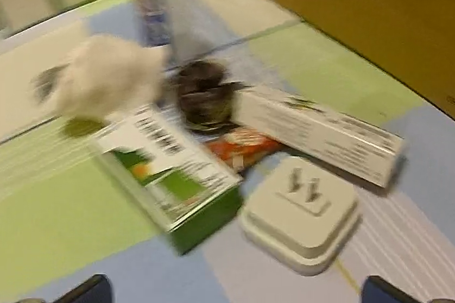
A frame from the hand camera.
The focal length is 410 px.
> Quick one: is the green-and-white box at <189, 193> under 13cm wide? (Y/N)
Y.
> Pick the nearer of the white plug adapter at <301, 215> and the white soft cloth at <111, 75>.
white plug adapter
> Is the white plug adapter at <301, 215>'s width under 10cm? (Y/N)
Y.
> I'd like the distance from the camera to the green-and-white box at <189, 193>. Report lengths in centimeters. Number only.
25.5
